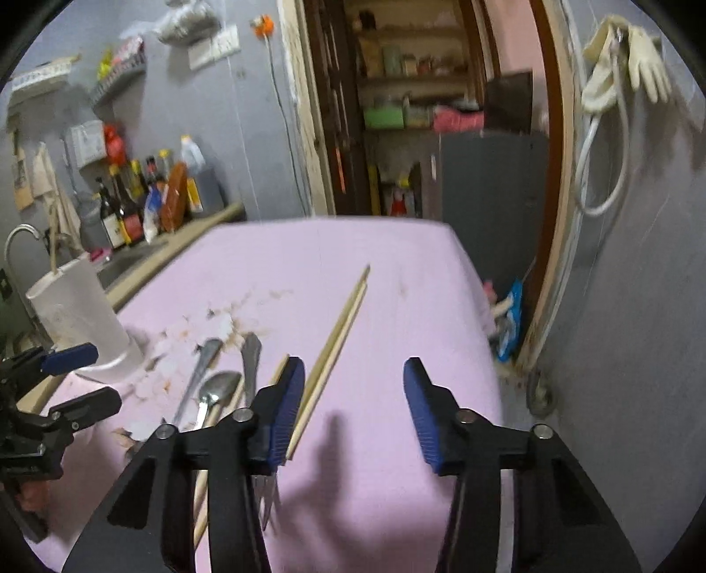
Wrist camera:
<question>Check if the chopstick seen at (x=335, y=347) is closer to camera than pixel (x=437, y=149).
A) Yes
B) No</question>
<answer>A) Yes</answer>
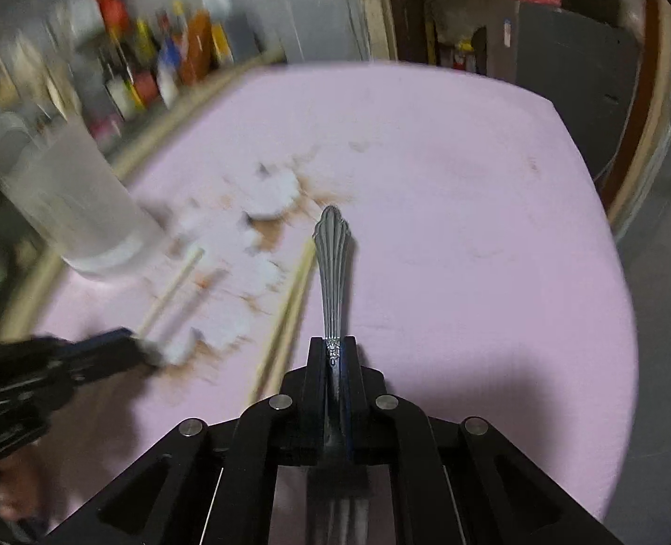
<question>Check if pixel (x=518, y=254) is closer to camera than pixel (x=556, y=348).
A) No
B) Yes</question>
<answer>A) No</answer>
